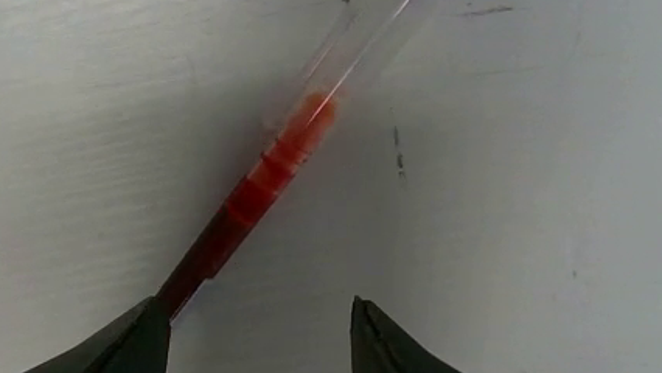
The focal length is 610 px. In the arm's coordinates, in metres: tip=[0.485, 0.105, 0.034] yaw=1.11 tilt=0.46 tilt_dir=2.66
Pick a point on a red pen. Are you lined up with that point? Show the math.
Red pen: at (386, 11)
Where the gripper would land: (261, 276)
Offset right in the picture ~ 0.028 m
Offset up in the picture ~ 0.069 m
Picture right, in the arm's axes = (cos(yaw), sin(yaw)) = (cos(1.11), sin(1.11)) = (0.445, 0.896)
Picture up, in the arm's axes = (-sin(yaw), cos(yaw)) = (-0.896, 0.445)
Move = offset right * picture right + offset up * picture up = 0.028 * (0.445, 0.896) + 0.069 * (-0.896, 0.445) = (-0.049, 0.056) m
Target = tip + move = (0.485, 0.105) + (-0.049, 0.056) = (0.436, 0.161) m
Length of the move = sqrt((-0.049)**2 + 0.056**2) = 0.074 m
Lined up (within 0.02 m)? 0.074 >= 0.02, so no
